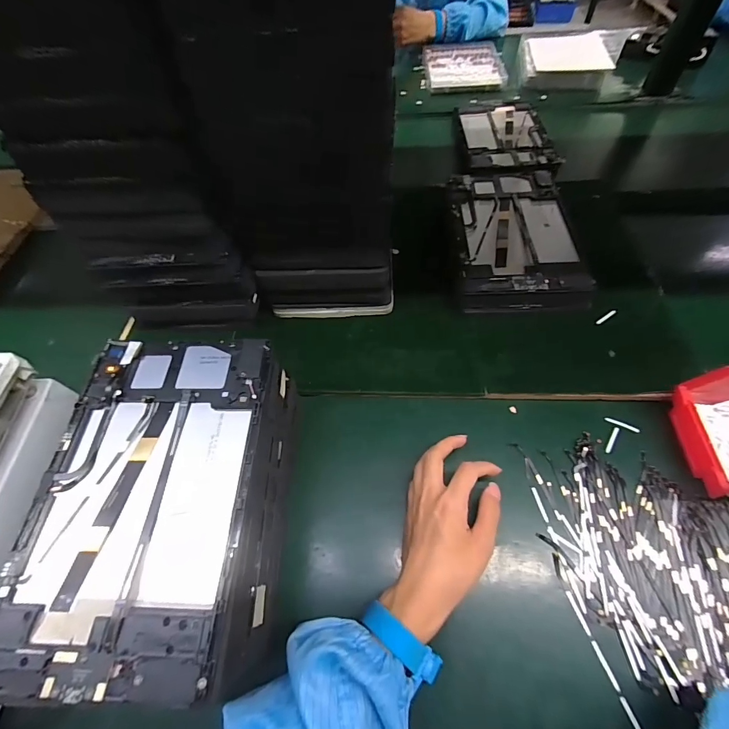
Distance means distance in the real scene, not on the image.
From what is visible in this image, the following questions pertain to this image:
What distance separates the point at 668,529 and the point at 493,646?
19.3 cm

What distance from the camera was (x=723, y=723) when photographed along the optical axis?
230 mm

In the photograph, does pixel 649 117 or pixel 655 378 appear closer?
pixel 655 378

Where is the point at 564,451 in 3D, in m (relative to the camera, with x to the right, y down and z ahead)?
(0.204, 0.089, 0.386)

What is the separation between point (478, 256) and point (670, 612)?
396 mm

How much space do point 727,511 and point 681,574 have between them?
0.080 meters

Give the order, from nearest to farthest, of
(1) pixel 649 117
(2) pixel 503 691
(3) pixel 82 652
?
1. (3) pixel 82 652
2. (2) pixel 503 691
3. (1) pixel 649 117

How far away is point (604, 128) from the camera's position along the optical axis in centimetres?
85.3

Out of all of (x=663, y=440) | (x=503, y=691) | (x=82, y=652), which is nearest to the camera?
(x=82, y=652)

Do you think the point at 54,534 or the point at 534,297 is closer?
the point at 54,534

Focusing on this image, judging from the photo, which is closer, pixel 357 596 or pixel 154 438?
pixel 154 438

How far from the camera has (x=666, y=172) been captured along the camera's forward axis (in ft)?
3.802

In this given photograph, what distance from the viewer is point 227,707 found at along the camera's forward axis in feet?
0.901

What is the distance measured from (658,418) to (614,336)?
105 millimetres

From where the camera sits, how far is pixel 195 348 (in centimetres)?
32.9

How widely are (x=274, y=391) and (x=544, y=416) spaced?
0.282m

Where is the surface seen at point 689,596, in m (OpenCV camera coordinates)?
(0.271, 0.194, 0.315)

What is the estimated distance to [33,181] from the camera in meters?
0.326

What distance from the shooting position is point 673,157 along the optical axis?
1128 mm

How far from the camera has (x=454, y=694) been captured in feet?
0.962

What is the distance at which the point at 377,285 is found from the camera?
0.462m

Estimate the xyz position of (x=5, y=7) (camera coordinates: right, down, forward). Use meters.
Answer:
(-0.227, -0.226, 0.239)

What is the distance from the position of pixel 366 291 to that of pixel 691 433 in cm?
36.6
